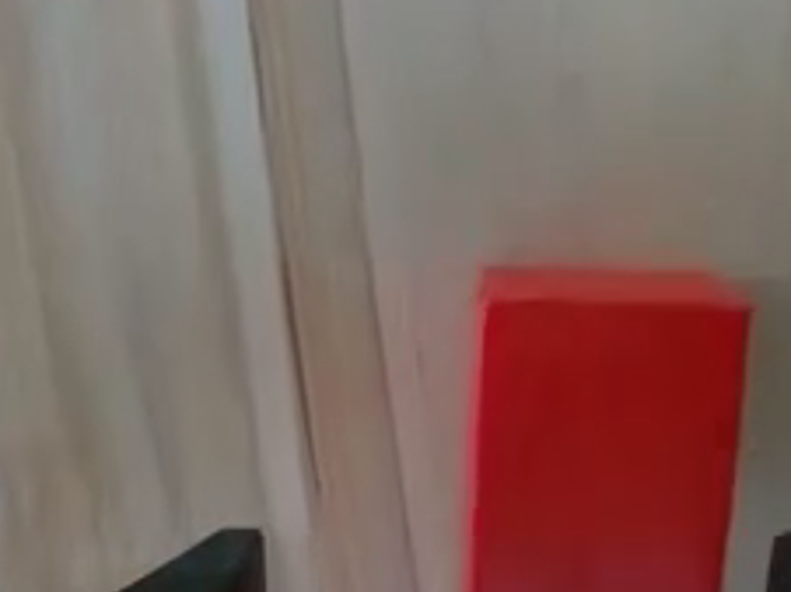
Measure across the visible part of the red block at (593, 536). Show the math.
True size ~ 2.8 cm
Endpoints: (472, 528), (723, 545)
Size in pixels = sqrt((723 - 472)**2 + (545 - 528)**2) = 252 px
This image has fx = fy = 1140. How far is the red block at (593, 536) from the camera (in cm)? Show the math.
Distance = focal length * true size / size in pixels = 1140 * 2.8 / 252 = 12.7 cm
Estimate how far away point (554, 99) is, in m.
0.146
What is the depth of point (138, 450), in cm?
15.9
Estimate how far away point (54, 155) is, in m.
0.151
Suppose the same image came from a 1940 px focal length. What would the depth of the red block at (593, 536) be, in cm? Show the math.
Distance = focal length * true size / size in pixels = 1940 * 2.8 / 252 = 21.6 cm
